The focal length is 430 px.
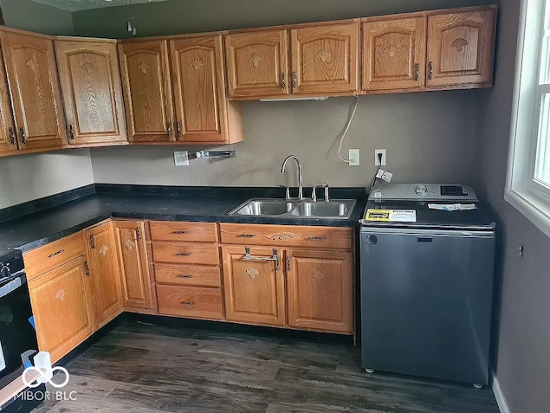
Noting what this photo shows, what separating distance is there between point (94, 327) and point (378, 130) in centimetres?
229

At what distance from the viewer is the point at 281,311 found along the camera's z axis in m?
2.76

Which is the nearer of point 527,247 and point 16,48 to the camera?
point 527,247

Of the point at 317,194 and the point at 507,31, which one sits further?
the point at 317,194

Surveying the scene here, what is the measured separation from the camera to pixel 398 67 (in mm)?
2511

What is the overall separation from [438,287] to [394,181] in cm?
94

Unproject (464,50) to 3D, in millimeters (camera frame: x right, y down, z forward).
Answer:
(1058, -869, 2406)

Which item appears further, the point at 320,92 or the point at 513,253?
the point at 320,92

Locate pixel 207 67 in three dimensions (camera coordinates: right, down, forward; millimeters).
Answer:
(-442, -912, 2821)

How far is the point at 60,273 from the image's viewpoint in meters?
2.51

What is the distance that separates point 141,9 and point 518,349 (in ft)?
10.5

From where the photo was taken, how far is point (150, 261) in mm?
2970

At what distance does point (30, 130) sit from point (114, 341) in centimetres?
147

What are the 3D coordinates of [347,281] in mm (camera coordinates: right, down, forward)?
(436, 452, 2584)

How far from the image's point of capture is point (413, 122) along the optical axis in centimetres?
284

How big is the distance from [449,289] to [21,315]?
2175mm

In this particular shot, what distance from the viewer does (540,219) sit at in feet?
5.15

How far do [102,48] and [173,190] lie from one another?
44.5 inches

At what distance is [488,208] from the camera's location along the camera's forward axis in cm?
246

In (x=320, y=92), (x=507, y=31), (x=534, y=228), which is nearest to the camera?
(x=534, y=228)

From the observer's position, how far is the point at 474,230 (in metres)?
2.13

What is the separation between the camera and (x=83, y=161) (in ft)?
11.5

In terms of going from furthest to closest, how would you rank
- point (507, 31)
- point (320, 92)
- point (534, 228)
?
point (320, 92), point (507, 31), point (534, 228)
